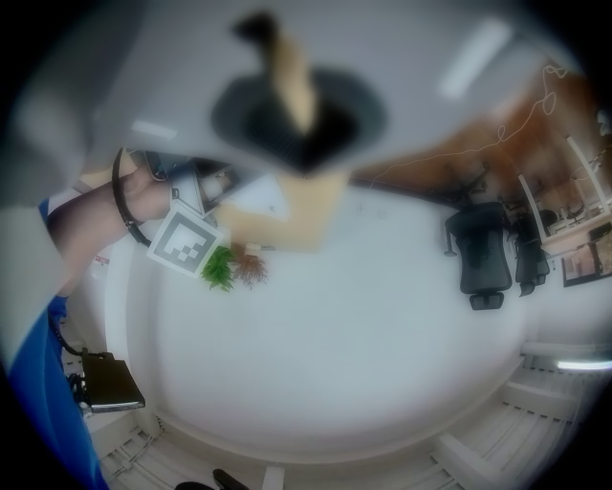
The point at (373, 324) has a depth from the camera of 93.2 centimetres.
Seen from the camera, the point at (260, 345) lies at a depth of 87.8 centimetres.
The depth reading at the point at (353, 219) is 114.3 centimetres.
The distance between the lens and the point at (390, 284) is 101.2 centimetres.
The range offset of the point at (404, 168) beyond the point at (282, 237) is 30.7 centimetres.
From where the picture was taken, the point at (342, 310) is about 95.9 centimetres away.
